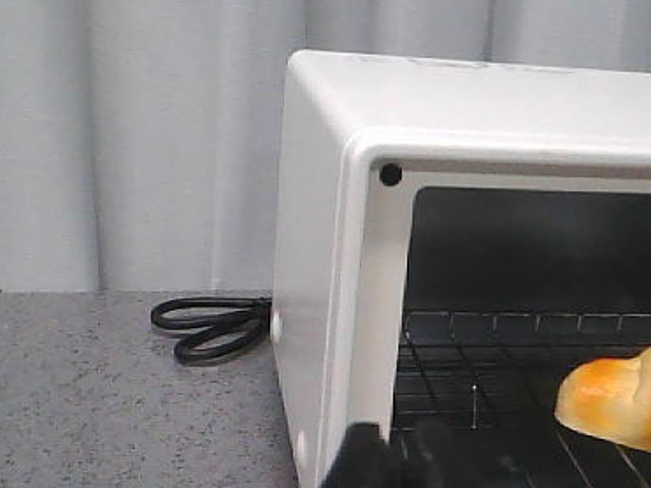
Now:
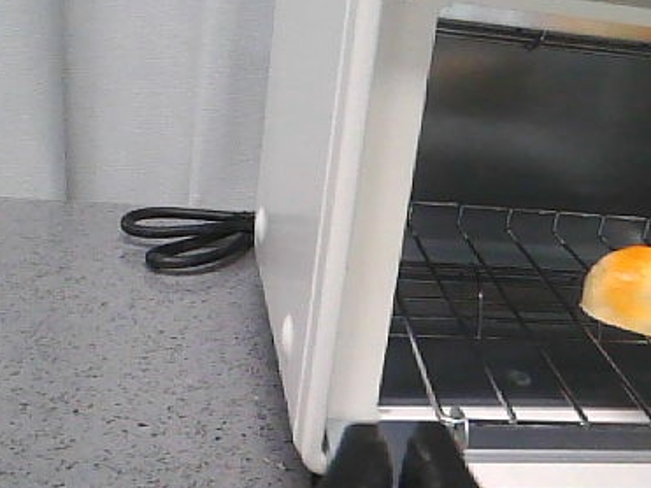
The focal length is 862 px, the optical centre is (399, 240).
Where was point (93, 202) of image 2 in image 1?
[125, 292]
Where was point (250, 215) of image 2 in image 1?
[266, 303]
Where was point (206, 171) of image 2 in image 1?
[227, 253]
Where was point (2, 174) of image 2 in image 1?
[42, 271]
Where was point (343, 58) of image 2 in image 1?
[336, 238]
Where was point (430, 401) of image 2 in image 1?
out of view
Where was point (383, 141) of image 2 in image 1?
[374, 301]
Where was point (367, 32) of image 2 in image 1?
[355, 220]
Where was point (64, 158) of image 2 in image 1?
[96, 253]
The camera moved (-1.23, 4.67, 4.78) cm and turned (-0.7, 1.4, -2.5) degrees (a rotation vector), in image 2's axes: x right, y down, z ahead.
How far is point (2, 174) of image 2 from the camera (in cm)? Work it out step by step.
Match in image 1: (42, 271)
Lens distortion: small
Corrected for the turn = (42, 271) rotated by (0.7, -1.4, 2.5) degrees = (16, 245)
Shift in y = 245 - 174 = 71 px
Pixels from centre = 245 - 240 = 5 px
Depth = (focal length * move down - pixels from centre * move ahead) / shift = (862 * 4.67 - 5 * 4.78) / 71 = (4025.54 - 23.9) / 71 = 4001.64 / 71 = 56.4 cm
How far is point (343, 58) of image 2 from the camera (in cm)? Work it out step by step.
Match in image 1: (336, 238)
Lens distortion: small
Corrected for the turn = (336, 238) rotated by (0.7, -1.4, 2.5) degrees = (315, 224)
Shift in y = 224 - 58 = 166 px
Pixels from centre = 224 - 240 = -16 px
Depth = (focal length * move down - pixels from centre * move ahead) / shift = (862 * 4.67 - (-16) * 4.78) / 166 = (4025.54 - (-76.48)) / 166 = 4102.02 / 166 = 24.7 cm
